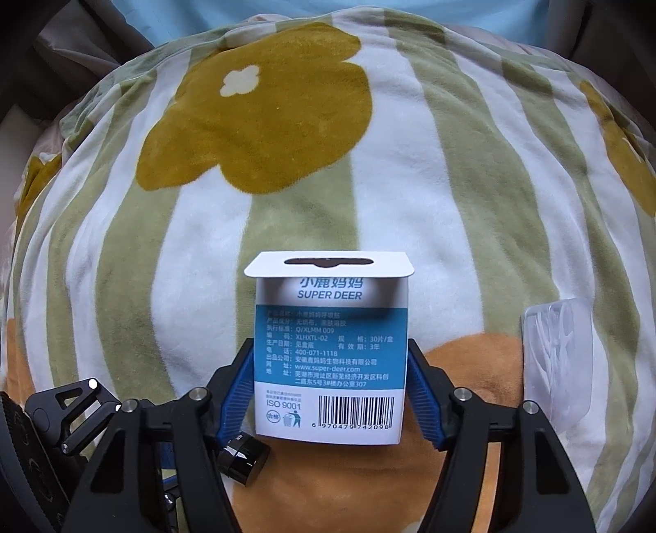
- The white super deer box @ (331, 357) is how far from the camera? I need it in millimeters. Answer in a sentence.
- From the look of it, the white super deer box @ (331, 357) is 99 mm from the camera.
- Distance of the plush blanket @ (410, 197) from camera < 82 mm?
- no
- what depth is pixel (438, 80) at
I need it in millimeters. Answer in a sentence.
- From the lens, pixel (438, 80) is about 157 mm away.
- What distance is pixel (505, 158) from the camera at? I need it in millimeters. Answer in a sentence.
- Seen from the camera, pixel (505, 158) lies at a depth of 139 mm.
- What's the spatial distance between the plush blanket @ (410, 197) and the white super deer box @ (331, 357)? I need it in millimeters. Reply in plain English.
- Straight-line distance, the plush blanket @ (410, 197) to the white super deer box @ (331, 357): 105 mm.
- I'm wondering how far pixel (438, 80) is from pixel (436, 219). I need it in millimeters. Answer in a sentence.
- The estimated distance from pixel (438, 80) to pixel (436, 219) is 150 mm.
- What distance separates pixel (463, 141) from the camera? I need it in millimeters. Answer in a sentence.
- The distance between the lens and pixel (463, 141) is 144 mm.
